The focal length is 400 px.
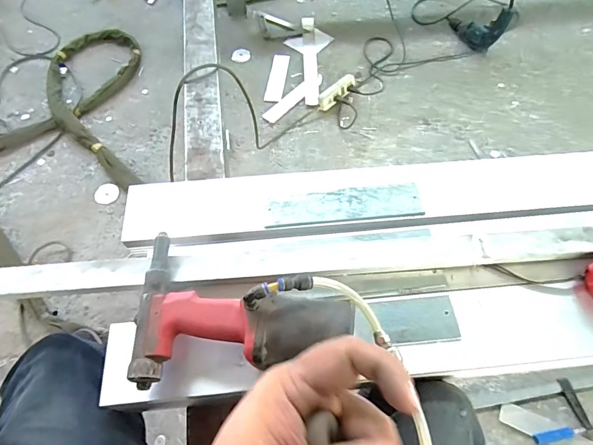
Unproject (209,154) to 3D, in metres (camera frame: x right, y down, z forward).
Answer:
(-0.174, -0.137, 0.805)

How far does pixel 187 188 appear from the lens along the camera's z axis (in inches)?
24.60

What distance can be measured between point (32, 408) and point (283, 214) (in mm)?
398

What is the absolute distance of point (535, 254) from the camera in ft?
1.798

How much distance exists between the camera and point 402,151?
4.500 feet

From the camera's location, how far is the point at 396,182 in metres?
0.645

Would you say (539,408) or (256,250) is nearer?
(256,250)

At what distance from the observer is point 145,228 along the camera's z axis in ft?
1.961

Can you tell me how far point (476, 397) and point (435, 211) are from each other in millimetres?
636

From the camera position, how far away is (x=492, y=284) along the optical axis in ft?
1.846

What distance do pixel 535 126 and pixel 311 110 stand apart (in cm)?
77.0

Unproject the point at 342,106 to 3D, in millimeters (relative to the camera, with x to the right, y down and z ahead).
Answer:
(165, -412, 1428)

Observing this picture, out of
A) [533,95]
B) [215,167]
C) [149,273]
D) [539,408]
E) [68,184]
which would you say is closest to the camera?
[149,273]

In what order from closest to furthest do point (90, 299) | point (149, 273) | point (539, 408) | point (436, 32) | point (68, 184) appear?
1. point (149, 273)
2. point (539, 408)
3. point (90, 299)
4. point (68, 184)
5. point (436, 32)

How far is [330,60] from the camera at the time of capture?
5.167ft

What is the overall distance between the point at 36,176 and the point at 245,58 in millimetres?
874

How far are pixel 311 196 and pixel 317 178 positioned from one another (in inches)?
1.65

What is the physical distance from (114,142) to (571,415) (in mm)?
1542

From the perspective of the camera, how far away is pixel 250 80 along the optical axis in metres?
1.533

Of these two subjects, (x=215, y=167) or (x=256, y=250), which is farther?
(x=215, y=167)

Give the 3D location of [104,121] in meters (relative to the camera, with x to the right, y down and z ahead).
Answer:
(-0.696, -0.367, 1.454)

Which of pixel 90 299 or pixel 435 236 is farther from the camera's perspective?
pixel 90 299

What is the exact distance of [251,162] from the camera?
1358 millimetres
